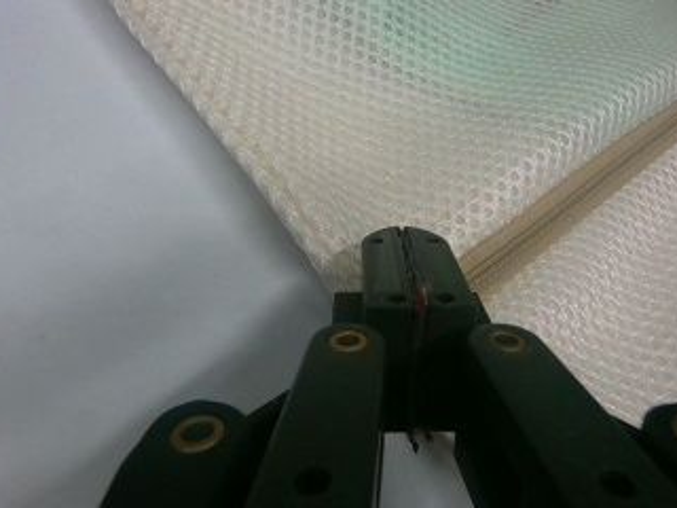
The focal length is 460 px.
How far is the surface at (371,153) located from the surface at (297,60)? Round it. Write numbers in words.
Answer: four centimetres
Give me the range from the camera to the surface at (297,60). Round it. Write numbers in words.
Answer: thirteen centimetres
How do the surface at (13,485) and the surface at (371,153) compare, which is closer to the camera?
Answer: the surface at (13,485)
Is the separation between the surface at (496,30) and the camera under 30 centimetres? Answer yes or no.
Answer: yes
Compare the depth of the surface at (604,227) and the surface at (98,409); which is closer to the camera?
Answer: the surface at (98,409)
In this picture, how far from the camera is the surface at (66,159)? Round it. Write numbers in words.
Answer: twelve centimetres
